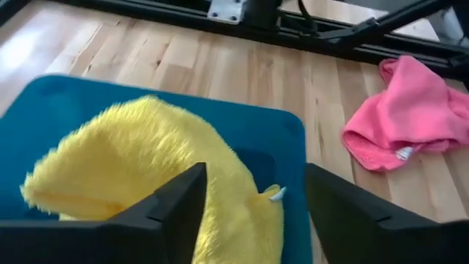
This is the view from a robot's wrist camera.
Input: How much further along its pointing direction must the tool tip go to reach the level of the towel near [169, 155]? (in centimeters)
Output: About 3.5 cm.
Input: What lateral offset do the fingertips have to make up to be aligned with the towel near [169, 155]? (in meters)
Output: Left 0.051 m.
